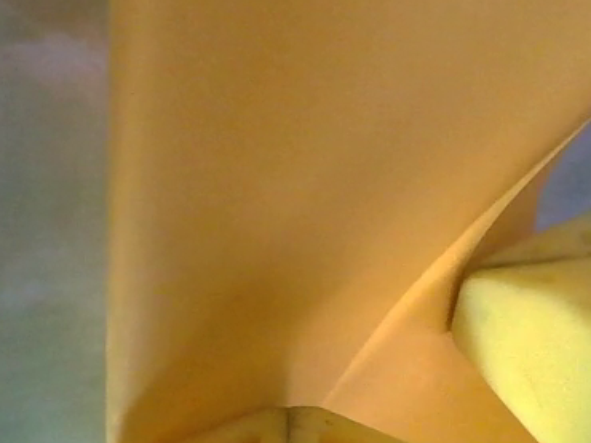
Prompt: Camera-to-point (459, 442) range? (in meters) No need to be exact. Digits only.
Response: 0.14

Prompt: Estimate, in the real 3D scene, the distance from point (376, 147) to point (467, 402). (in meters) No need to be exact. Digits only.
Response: 0.07

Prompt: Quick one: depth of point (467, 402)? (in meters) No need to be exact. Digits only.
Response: 0.13

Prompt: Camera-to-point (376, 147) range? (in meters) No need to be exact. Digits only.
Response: 0.09

